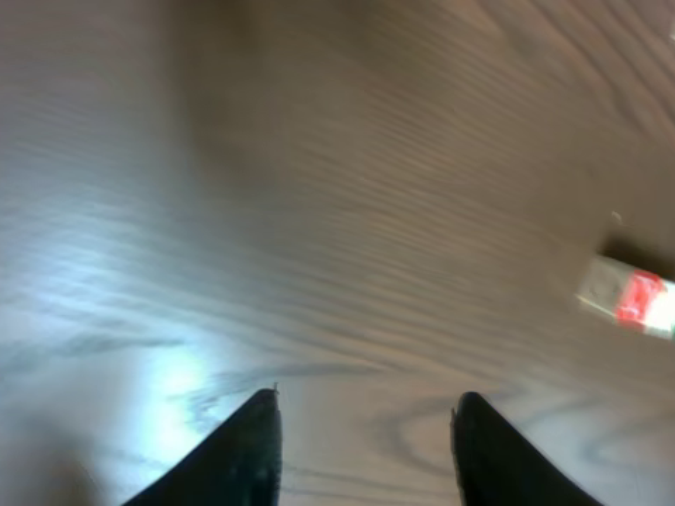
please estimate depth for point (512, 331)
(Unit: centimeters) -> Approximately 27.8 centimeters.
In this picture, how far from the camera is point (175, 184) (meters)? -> About 0.192 meters from the camera.
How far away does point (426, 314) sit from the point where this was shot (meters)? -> Maybe 0.252 meters.
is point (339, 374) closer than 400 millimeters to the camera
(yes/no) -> Yes.
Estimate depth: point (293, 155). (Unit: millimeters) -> Maybe 203 millimeters.
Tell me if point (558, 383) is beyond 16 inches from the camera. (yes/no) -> No.
